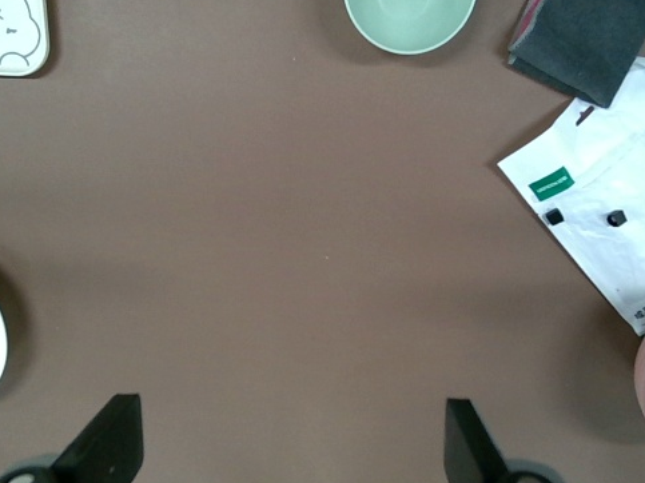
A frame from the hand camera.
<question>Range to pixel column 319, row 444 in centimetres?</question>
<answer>Looks like 64.3 cm.</answer>
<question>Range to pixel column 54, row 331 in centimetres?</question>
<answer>Looks like 61.8 cm.</answer>
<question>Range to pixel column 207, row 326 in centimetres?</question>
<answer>Looks like 60.7 cm.</answer>
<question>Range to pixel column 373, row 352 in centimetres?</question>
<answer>Looks like 60.7 cm.</answer>
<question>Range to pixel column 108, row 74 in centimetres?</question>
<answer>Looks like 53.5 cm.</answer>
